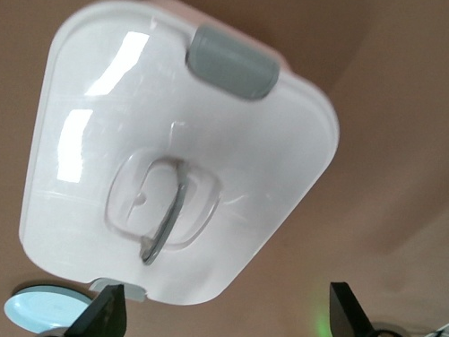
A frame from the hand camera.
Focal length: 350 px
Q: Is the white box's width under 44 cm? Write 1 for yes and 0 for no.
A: 1
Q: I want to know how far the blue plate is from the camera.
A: Approx. 70.3 cm
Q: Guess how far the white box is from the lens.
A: Approx. 28.1 cm
